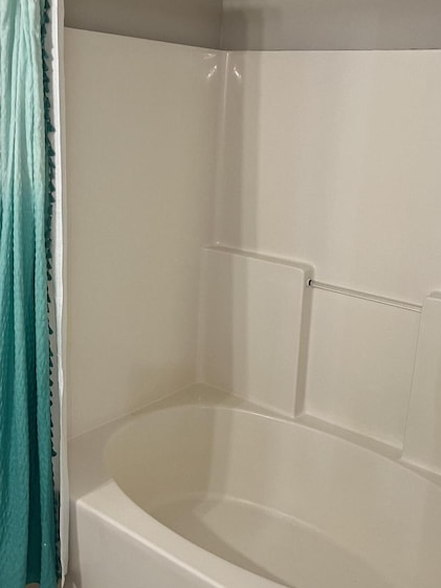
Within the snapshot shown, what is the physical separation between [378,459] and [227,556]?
0.56 meters

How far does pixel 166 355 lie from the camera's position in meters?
2.58

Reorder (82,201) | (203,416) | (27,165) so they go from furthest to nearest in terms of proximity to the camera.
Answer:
(203,416)
(82,201)
(27,165)

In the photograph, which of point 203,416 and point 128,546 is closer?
point 128,546

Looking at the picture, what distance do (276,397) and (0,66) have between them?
1.42m

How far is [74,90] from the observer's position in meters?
2.02

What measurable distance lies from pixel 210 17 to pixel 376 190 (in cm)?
87

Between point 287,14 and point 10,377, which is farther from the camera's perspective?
point 287,14

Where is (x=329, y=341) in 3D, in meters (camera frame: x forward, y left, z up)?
(2.40, -0.36, -0.15)

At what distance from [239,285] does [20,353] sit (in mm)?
954

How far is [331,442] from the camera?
2.37m

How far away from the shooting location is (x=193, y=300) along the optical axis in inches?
104

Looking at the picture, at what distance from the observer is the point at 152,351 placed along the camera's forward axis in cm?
251

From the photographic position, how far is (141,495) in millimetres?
2453

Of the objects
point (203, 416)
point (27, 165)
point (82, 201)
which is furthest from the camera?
point (203, 416)

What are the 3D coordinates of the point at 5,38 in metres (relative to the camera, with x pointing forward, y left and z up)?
(1.71, 0.51, 0.61)

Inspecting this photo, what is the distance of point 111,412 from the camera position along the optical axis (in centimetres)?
239

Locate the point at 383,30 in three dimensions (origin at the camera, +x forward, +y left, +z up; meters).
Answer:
(2.19, -0.50, 0.80)

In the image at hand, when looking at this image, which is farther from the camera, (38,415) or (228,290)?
(228,290)

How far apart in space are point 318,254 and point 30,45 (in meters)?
1.14

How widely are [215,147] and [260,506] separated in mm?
1266

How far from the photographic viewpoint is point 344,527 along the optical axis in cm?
237

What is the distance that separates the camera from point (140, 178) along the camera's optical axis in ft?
7.51
